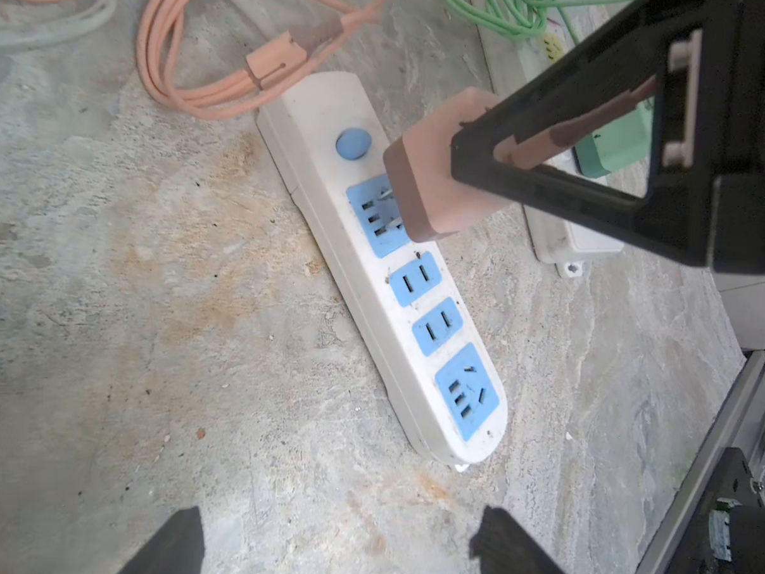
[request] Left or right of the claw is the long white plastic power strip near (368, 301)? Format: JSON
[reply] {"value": "right"}
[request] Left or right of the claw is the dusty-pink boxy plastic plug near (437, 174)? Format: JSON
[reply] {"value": "right"}
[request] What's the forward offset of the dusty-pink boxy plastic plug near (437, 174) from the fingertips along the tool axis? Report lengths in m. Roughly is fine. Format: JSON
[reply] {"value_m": 0.11}
